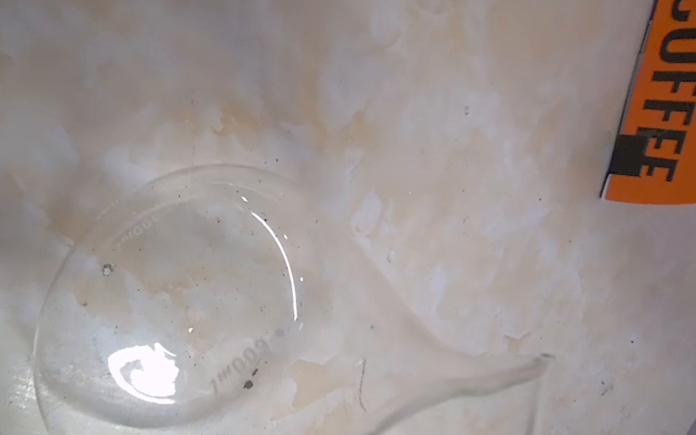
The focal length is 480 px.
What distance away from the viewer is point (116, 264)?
147 mm

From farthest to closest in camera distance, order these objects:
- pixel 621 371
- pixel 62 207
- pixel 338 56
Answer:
pixel 621 371 → pixel 338 56 → pixel 62 207

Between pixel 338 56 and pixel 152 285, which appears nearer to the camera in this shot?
pixel 152 285

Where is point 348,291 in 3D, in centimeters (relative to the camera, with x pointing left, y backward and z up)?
(0.1, -21.8, -3.1)

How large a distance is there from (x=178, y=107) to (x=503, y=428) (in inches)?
11.86

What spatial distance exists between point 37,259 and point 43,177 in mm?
24

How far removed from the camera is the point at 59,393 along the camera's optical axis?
0.143m

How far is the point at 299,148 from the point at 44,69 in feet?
0.295

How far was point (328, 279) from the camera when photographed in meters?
0.208

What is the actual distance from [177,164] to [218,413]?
10.1 centimetres

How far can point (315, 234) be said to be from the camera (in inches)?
7.80

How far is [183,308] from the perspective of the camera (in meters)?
0.167

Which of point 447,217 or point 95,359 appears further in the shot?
point 447,217

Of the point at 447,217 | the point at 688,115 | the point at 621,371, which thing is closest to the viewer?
the point at 447,217

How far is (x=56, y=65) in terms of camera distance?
4.90 inches

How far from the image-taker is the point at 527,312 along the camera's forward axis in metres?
0.318

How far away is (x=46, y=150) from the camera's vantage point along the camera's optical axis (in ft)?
0.415

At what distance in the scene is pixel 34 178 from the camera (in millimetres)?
126

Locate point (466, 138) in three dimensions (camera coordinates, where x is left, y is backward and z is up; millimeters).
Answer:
(-50, -241, 32)

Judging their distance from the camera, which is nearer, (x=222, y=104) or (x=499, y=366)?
(x=222, y=104)

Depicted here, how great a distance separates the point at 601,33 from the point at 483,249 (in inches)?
4.49

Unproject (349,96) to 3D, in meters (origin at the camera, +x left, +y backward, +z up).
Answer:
(0.002, -0.192, 0.042)

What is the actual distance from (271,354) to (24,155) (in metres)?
0.120
